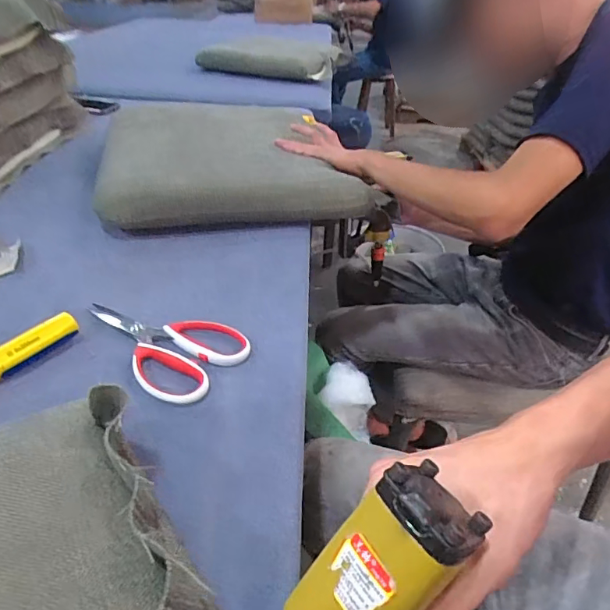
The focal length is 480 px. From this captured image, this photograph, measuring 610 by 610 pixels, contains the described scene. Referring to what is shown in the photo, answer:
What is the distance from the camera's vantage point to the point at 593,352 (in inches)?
33.60

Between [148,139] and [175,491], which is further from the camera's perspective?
[148,139]

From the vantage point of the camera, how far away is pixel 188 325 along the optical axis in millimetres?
507

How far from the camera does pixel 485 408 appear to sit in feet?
2.915

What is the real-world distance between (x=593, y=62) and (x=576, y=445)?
0.519 meters

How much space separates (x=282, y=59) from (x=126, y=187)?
1.159 metres

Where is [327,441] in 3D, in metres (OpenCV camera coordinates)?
(0.027, 0.166, 0.592)

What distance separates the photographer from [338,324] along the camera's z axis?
0.958 metres

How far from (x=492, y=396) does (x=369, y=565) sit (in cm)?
75.9

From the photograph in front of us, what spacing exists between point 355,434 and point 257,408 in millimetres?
455

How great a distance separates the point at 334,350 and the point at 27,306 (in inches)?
22.14

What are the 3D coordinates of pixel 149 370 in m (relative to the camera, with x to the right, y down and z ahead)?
(-0.151, 0.064, 0.469)

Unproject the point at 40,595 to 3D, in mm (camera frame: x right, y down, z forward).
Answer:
(-137, 150, 250)

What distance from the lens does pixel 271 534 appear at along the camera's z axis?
34.2 cm

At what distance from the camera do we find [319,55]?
159.5 cm

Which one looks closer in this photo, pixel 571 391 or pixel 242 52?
pixel 571 391

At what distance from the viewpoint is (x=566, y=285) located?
81.4 cm

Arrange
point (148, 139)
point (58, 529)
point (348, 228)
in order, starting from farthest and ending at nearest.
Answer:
1. point (348, 228)
2. point (148, 139)
3. point (58, 529)

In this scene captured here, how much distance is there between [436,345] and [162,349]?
1.851 feet

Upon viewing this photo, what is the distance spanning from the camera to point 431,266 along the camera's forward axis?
1.064 m

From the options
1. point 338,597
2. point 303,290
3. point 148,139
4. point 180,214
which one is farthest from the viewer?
point 148,139

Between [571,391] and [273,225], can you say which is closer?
[571,391]

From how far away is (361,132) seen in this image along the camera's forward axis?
1.885 m
